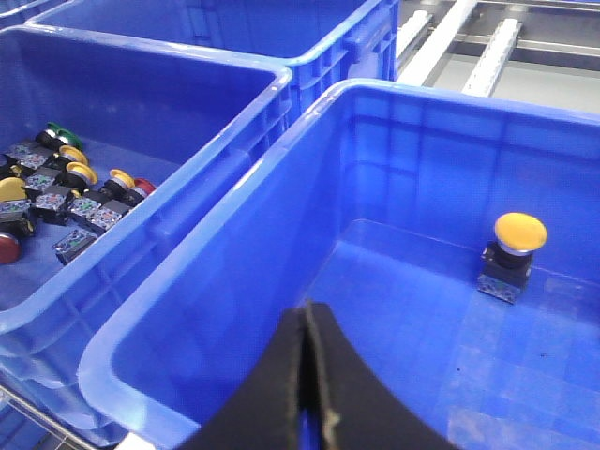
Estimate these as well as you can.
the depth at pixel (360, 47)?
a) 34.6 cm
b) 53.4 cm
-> b)
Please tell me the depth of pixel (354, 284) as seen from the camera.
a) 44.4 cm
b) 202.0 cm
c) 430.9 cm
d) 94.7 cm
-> a)
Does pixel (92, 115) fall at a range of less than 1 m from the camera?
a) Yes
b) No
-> a)
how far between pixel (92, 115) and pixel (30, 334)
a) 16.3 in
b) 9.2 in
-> a)
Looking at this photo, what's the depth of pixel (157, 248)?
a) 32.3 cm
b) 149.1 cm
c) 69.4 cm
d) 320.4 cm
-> a)
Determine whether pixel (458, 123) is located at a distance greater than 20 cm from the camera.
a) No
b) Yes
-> b)
